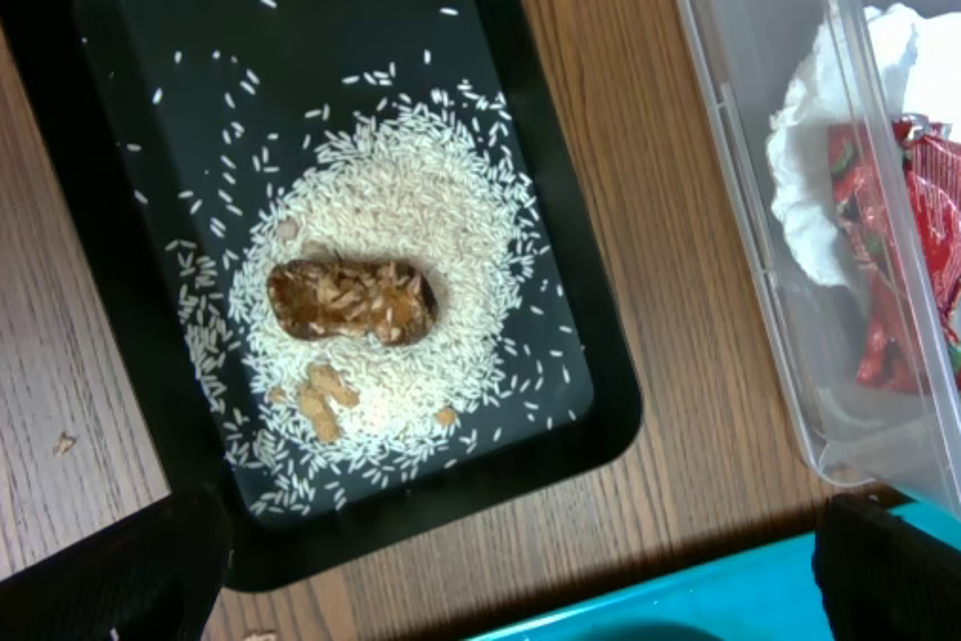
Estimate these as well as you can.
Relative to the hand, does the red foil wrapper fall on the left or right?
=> right
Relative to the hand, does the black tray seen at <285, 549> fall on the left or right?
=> left
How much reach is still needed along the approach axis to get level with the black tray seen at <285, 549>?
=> 12.1 cm
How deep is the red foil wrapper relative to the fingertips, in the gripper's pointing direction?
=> 19.0 cm
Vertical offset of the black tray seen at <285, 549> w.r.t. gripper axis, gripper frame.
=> down by 14.1 cm
